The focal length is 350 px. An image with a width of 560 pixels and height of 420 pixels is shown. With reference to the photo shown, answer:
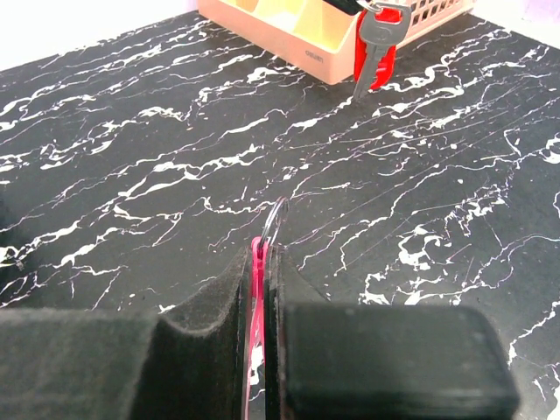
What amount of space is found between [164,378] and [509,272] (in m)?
0.291

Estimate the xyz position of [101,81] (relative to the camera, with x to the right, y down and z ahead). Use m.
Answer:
(-0.251, -0.184, 0.477)

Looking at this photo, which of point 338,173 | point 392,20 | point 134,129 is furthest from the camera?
point 134,129

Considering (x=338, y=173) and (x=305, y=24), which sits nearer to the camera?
(x=338, y=173)

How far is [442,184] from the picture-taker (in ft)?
1.043

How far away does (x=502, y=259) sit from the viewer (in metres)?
0.267

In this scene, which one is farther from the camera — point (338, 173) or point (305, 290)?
point (338, 173)

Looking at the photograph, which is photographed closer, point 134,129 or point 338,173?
point 338,173

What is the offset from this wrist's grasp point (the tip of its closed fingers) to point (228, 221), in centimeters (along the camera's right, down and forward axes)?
(-3.8, -0.9, 15.9)

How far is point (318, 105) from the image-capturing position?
406mm

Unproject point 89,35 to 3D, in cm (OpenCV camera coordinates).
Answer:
(-31.7, -29.5, 56.4)

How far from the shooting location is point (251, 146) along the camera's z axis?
36.8 cm

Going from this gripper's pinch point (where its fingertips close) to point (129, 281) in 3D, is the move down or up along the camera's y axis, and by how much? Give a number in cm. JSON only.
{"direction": "down", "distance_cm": 3.8}

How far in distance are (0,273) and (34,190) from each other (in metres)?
0.098

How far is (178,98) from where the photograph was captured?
1.428 feet

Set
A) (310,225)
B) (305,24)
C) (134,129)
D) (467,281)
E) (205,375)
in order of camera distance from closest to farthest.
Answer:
1. (205,375)
2. (467,281)
3. (310,225)
4. (134,129)
5. (305,24)

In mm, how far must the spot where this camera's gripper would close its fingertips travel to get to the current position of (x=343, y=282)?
134

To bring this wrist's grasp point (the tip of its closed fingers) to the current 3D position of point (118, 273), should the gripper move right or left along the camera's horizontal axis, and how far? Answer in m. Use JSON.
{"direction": "left", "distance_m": 0.126}

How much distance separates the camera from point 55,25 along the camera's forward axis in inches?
21.31

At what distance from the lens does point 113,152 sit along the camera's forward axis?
1.245ft

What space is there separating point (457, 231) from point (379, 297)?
9.3 cm

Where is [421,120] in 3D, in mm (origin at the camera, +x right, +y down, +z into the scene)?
(155, -102, 377)

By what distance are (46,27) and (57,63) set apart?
7.2 centimetres

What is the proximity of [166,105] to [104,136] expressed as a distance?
0.272ft

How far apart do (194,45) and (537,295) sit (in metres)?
0.528

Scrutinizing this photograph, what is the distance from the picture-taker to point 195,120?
1.330ft

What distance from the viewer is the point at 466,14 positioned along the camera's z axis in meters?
0.525
